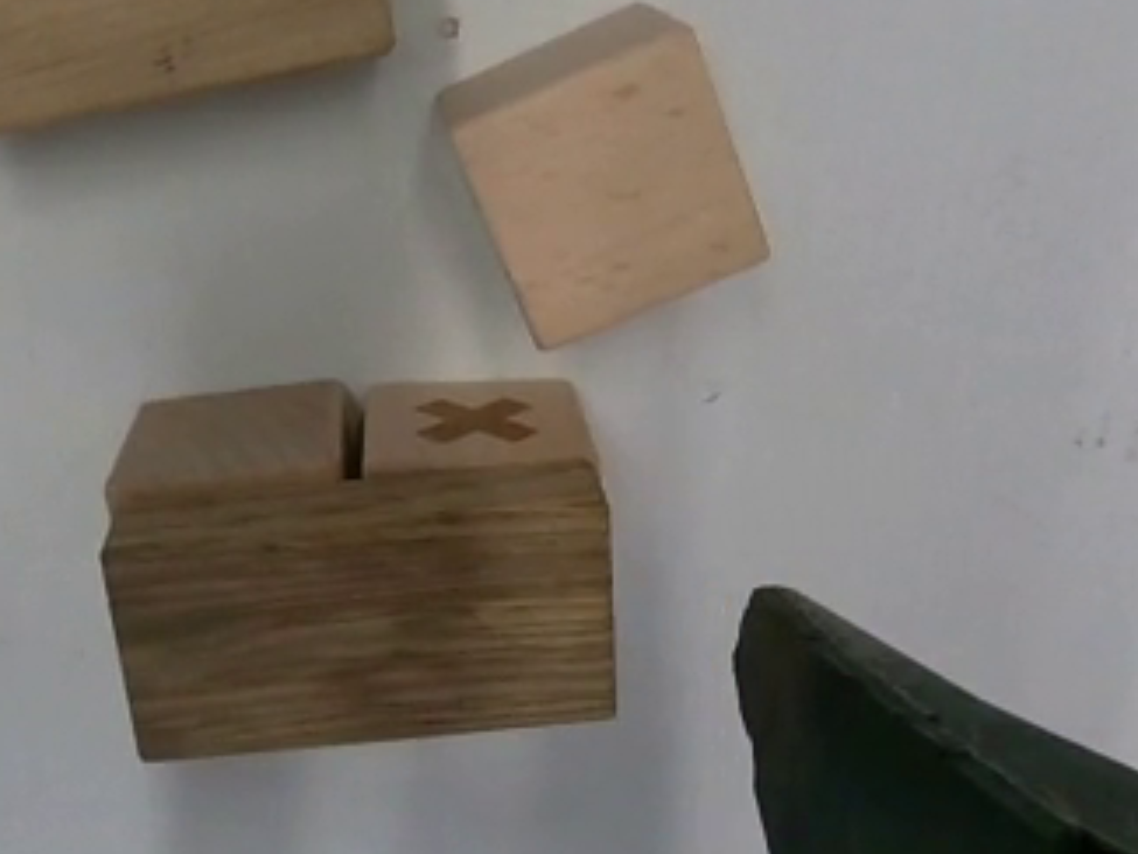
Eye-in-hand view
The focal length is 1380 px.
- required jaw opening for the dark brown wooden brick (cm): 3
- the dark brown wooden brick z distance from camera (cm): 16
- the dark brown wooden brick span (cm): 6
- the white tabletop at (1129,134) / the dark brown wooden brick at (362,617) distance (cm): 12
